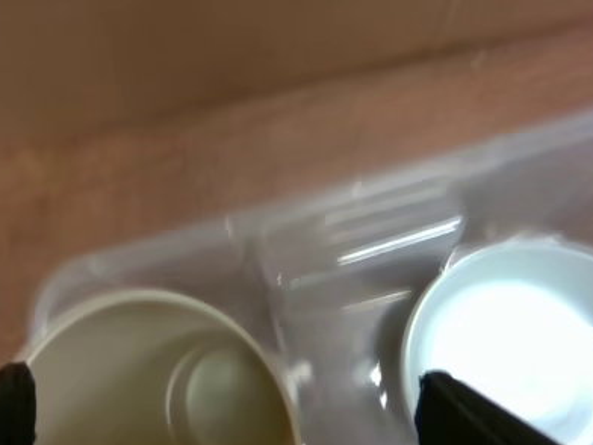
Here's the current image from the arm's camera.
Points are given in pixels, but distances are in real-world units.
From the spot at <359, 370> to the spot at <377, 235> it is 0.119 metres.
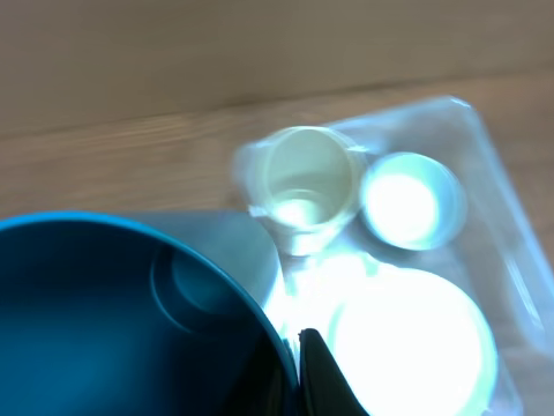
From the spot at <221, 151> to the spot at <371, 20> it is 0.265 metres.
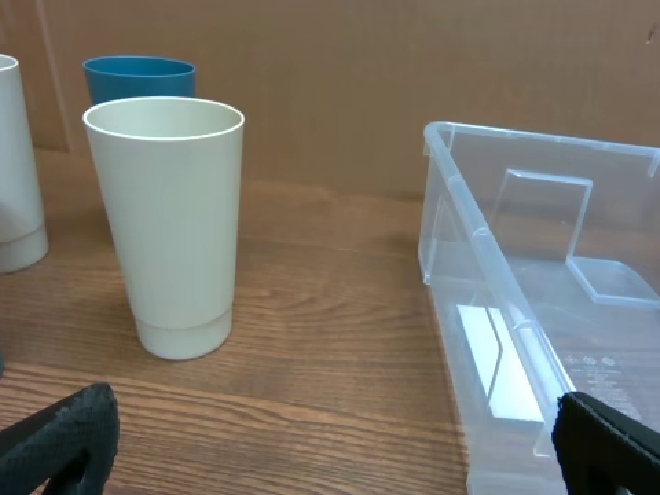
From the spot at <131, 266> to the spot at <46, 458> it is 0.223 metres.
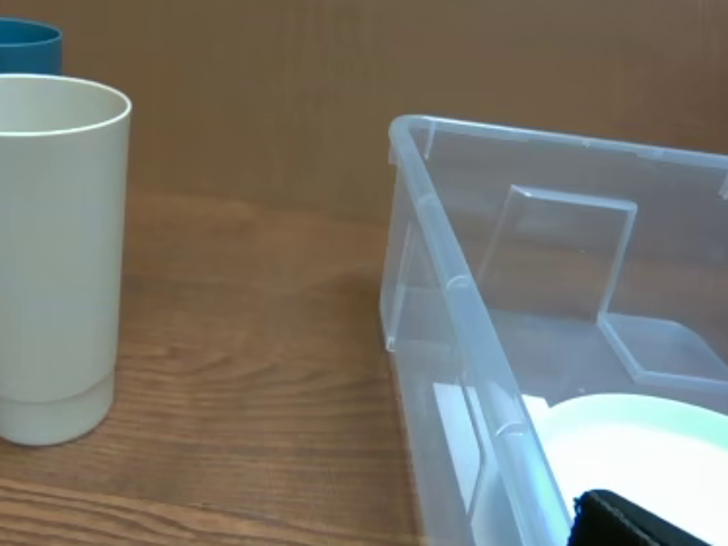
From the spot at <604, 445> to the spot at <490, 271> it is 0.170 metres.
